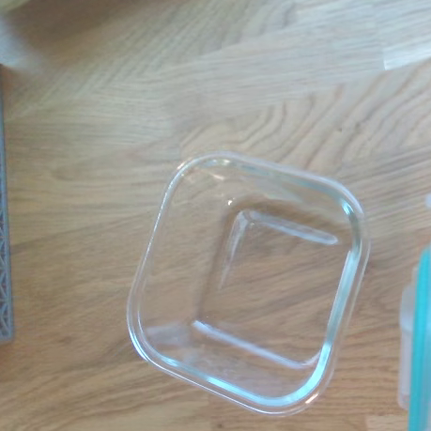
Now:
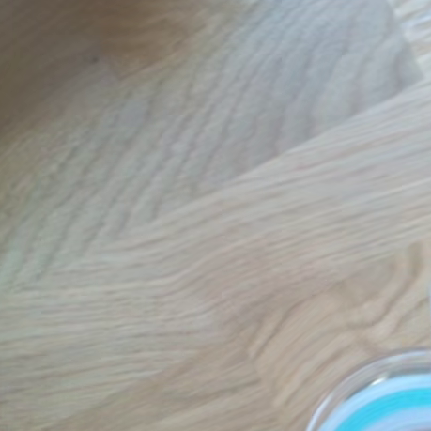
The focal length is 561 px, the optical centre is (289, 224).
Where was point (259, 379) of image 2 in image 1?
[181, 158]
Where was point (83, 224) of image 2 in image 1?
[127, 67]
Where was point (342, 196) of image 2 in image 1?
[244, 75]
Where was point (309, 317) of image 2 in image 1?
[212, 133]
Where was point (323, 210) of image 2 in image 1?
[233, 80]
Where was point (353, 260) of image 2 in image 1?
[240, 108]
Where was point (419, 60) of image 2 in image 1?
[298, 13]
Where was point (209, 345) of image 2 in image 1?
[164, 136]
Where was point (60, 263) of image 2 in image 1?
[112, 84]
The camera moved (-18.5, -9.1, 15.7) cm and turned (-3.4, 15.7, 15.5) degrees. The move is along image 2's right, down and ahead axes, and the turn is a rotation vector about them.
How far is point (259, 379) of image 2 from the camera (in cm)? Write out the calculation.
In image 1: (181, 158)
Lens distortion: small
With the camera's turn undone = (181, 158) rotated by (3.4, -15.7, -15.5) degrees = (-12, 173)
Disparity in x = -12 - 259 = -271 px
Pixels from centre = -12 - 289 = -301 px
Depth = (focal length × move right - pixels from centre × move ahead) / disparity = (561 × (-18.5) - (-301) × 15.7) / (-271) = (-10378.5 - (-4725.7)) / (-271) = -5652.8 / (-271) = 20.9 cm
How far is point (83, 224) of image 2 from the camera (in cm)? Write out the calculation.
In image 1: (127, 67)
Lens distortion: small
With the camera's turn undone = (127, 67) rotated by (3.4, -15.7, -15.5) degrees = (-112, 86)
Disparity in x = -112 - 83 = -195 px
Pixels from centre = -112 - 289 = -401 px
Depth = (focal length × move right - pixels from centre × move ahead) / disparity = (561 × (-18.5) - (-401) × 15.7) / (-195) = (-10378.5 - (-6295.7)) / (-195) = -4082.8 / (-195) = 20.9 cm
